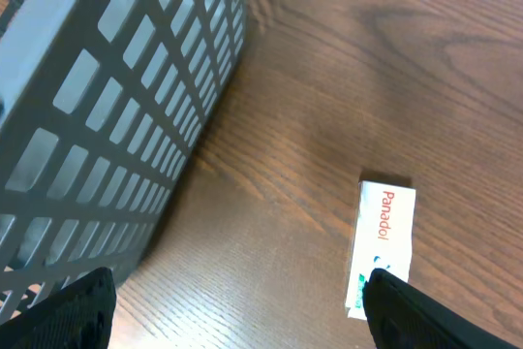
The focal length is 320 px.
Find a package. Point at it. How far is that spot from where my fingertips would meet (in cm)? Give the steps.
Where the fingertips would meet: at (233, 286), depth ≈ 9.5 cm
Package: at (384, 224), depth ≈ 28.8 cm
Forward = object depth - fingertip depth = 28.8 - 9.5 = 19.3 cm
Right of the fingertips ≈ 13.6 cm
Down from the fingertips ≈ 1.1 cm
Distance = √(forward² + right² + down²) = √(19.3² + 13.6² + 1.1²) = 23.6 cm
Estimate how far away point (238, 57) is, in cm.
38.0
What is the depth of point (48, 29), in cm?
11.0
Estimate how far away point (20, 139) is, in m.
0.116
